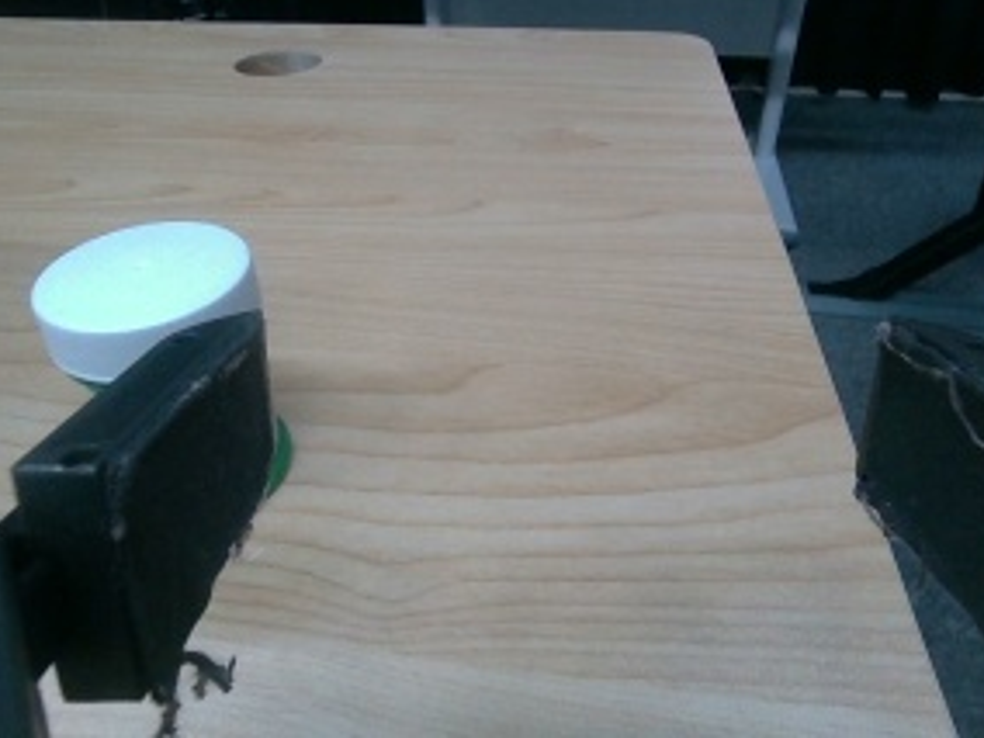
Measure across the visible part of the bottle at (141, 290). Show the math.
Physical span ≈ 4.1 cm
Opposite edges: (42, 338), (245, 241)
Span in the image = √((245 - 42)² + (338 - 241)²) = 225 px
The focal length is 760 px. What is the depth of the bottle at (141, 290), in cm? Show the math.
Distance = focal length × physical span / span in the image = 760 × 4.1 / 225 = 13.8 cm
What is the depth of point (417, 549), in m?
0.159
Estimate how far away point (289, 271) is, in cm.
24.9
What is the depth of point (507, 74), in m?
0.414
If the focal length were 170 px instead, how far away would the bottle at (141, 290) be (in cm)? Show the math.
Distance = focal length × physical span / span in the image = 170 × 4.1 / 225 = 3.1 cm
